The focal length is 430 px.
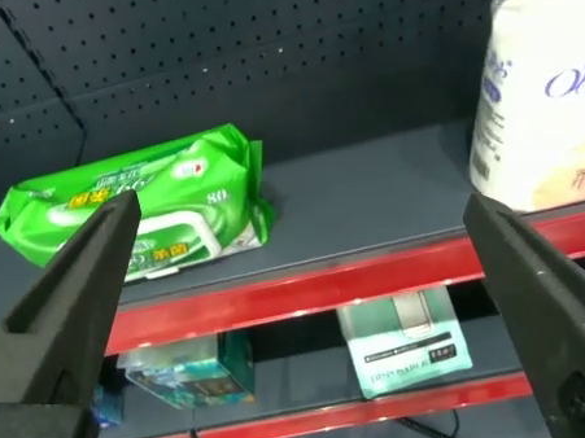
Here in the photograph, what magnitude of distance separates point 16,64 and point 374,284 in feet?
1.574

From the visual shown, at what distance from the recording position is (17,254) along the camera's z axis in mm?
426

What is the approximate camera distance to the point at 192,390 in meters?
0.615

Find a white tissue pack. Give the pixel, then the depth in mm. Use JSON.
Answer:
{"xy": [579, 101], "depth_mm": 277}

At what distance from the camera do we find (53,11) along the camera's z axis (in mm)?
465

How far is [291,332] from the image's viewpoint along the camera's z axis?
745 millimetres

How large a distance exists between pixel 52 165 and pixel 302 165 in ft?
1.038

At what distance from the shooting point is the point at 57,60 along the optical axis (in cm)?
49.9

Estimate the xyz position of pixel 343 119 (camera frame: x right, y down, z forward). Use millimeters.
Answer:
(56, -107, 471)

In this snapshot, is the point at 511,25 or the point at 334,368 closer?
the point at 511,25

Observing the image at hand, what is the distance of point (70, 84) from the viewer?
518 mm

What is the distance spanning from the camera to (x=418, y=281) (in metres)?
0.367

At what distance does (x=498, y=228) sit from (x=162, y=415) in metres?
0.705

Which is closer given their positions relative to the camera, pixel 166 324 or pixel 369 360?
pixel 166 324

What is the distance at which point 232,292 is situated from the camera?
35.9 cm

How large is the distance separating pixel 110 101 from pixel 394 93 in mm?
350

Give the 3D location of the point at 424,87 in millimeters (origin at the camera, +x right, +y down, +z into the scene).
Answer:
(146, -144, 480)

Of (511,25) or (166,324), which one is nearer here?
(511,25)
